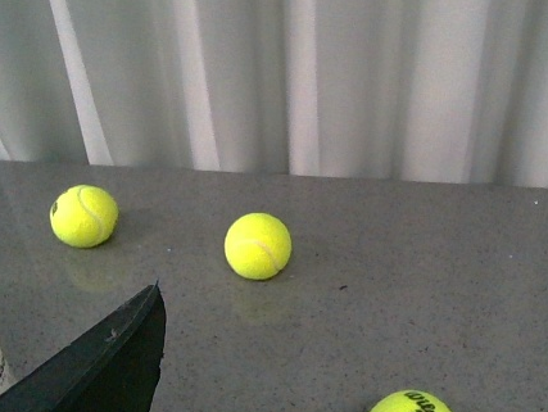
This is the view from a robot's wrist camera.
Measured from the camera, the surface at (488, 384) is 411 mm away.
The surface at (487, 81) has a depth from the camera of 629 mm.
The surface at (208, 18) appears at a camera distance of 622 mm.
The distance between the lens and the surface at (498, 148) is 701 mm.
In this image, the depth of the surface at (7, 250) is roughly 603 mm.
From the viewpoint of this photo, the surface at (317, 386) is 422 mm away.
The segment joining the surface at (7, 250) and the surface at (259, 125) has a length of 345 mm.
